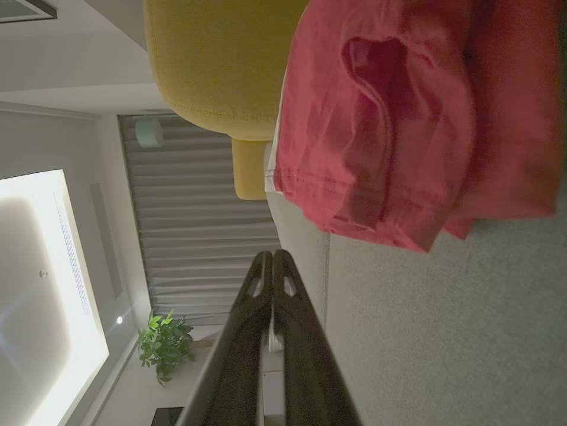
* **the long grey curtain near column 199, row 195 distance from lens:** 3.91 meters
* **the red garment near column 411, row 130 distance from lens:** 0.12 meters
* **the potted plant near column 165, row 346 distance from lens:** 3.36 meters
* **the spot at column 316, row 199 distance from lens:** 0.16 meters
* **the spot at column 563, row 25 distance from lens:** 0.11 meters
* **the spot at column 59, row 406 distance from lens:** 2.64 meters
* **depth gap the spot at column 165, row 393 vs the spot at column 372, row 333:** 2.85 meters
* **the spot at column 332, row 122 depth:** 0.16 meters
